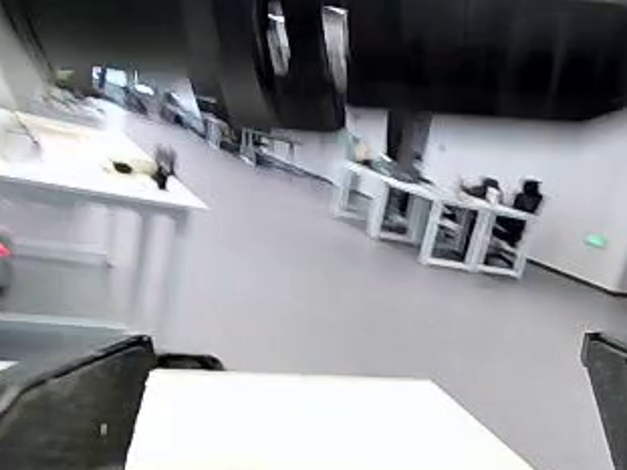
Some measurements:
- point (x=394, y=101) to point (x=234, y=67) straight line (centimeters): 3.7
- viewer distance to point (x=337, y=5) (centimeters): 13.9
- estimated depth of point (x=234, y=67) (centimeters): 14.7
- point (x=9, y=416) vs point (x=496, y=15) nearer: point (x=9, y=416)
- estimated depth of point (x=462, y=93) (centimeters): 13.8
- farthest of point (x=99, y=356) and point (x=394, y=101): point (x=394, y=101)
